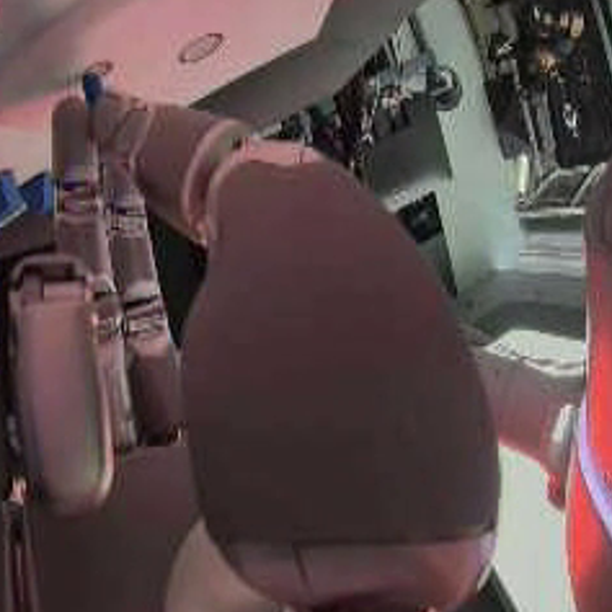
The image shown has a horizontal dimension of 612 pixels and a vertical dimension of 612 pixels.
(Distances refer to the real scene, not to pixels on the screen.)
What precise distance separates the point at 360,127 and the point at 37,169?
65.7 centimetres

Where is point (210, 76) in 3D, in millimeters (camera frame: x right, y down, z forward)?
(-52, -108, 180)

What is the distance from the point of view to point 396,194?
157.9 cm

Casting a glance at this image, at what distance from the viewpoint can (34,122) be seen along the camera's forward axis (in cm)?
10.0

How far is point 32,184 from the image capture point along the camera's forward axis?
14.6 centimetres

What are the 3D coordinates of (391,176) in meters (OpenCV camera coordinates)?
(0.404, -0.454, 1.561)

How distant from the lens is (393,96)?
4.958ft

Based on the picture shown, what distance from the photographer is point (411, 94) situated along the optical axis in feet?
5.047

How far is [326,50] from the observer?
29.2 cm

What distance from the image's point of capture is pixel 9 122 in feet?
0.287

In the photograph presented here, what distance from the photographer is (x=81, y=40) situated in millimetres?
75

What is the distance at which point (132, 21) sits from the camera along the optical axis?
0.084 metres

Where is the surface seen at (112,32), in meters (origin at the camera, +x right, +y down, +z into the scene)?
(-0.057, -0.069, 0.082)
